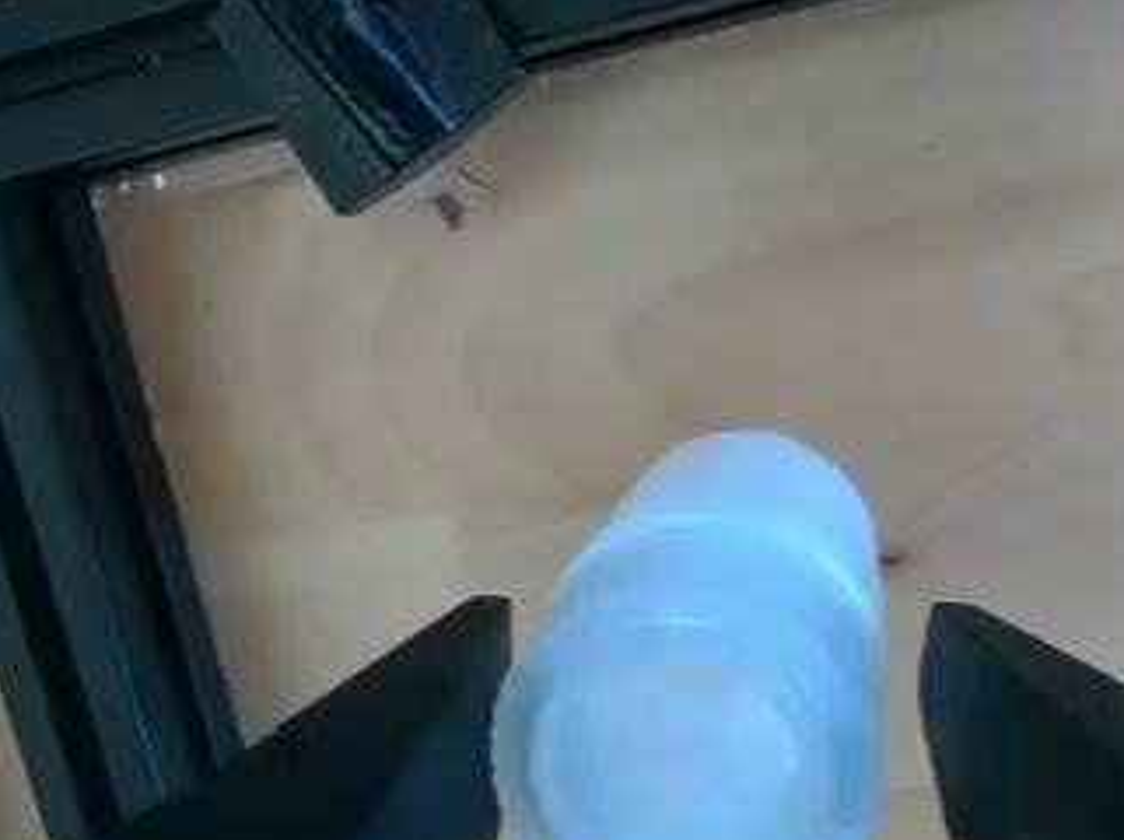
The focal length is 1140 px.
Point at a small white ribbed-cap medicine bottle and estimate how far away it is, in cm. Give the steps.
Pixel: (691, 694)
Edges: (505, 687), (880, 687)
Size in pixels = 880 − 505 = 375 px
Physical size ≈ 3.1 cm
Depth = focal length × physical size ÷ size in pixels = 1140 × 3.1 ÷ 375 = 9.4 cm
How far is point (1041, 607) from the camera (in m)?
0.14
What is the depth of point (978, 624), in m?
0.10
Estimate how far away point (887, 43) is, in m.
0.13
